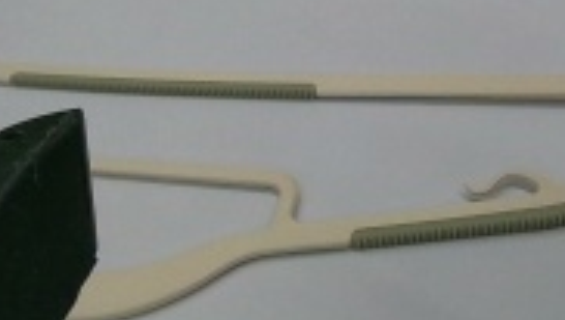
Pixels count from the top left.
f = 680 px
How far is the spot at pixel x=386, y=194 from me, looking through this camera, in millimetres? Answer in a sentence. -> From the viewpoint of this photo, the spot at pixel x=386, y=194 is 242 millimetres away.
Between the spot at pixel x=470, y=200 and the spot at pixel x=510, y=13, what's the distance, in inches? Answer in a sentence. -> The distance of the spot at pixel x=470, y=200 from the spot at pixel x=510, y=13 is about 4 inches.
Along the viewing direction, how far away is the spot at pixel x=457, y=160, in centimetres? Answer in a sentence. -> Relative to the camera, the spot at pixel x=457, y=160 sits at a depth of 25 centimetres.
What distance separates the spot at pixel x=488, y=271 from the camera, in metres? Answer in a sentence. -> The spot at pixel x=488, y=271 appears at a camera distance of 0.21 metres.
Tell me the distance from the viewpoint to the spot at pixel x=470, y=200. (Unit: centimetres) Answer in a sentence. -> Seen from the camera, the spot at pixel x=470, y=200 lies at a depth of 23 centimetres.
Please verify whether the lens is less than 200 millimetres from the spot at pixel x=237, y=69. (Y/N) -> N
